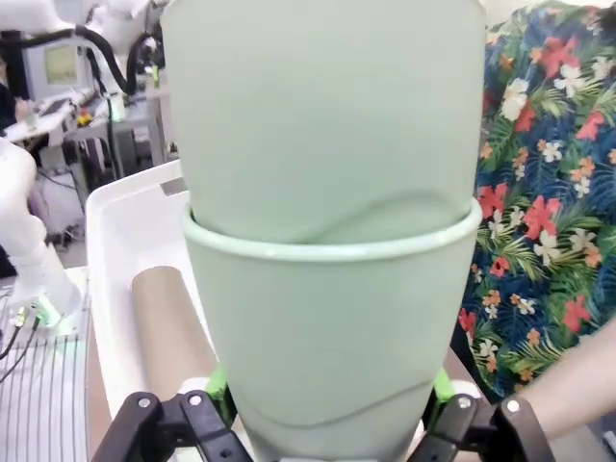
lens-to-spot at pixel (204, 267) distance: 70 mm
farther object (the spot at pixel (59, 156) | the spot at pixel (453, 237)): the spot at pixel (59, 156)
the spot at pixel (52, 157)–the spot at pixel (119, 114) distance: 616 mm
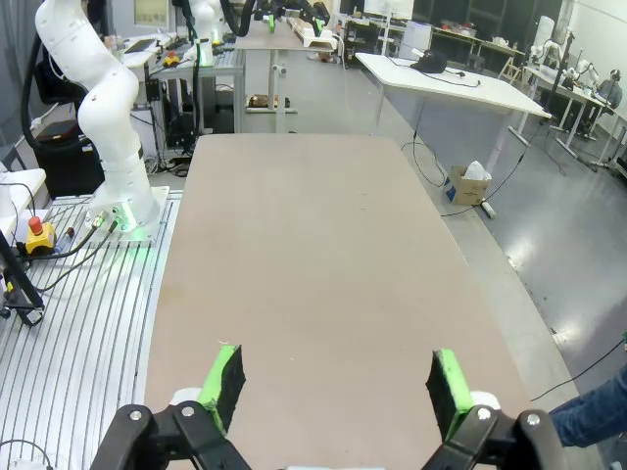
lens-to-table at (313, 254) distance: 671 mm
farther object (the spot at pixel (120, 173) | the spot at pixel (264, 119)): the spot at pixel (264, 119)
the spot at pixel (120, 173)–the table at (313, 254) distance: 528 mm
